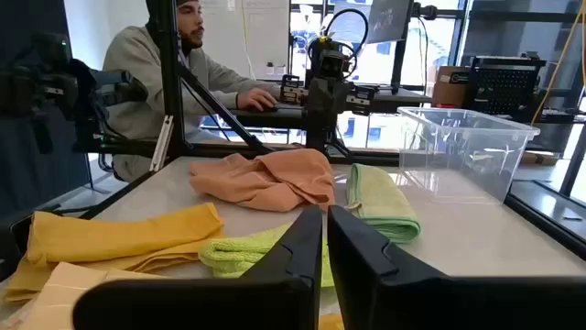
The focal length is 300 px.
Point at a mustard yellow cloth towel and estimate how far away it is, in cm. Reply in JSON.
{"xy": [147, 246], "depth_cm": 36.5}
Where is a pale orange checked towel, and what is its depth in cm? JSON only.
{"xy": [281, 180], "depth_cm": 56.0}
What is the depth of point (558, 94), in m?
2.989
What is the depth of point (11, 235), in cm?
35.6
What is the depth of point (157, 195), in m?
0.553
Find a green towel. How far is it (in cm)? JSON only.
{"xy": [379, 205], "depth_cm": 47.1}
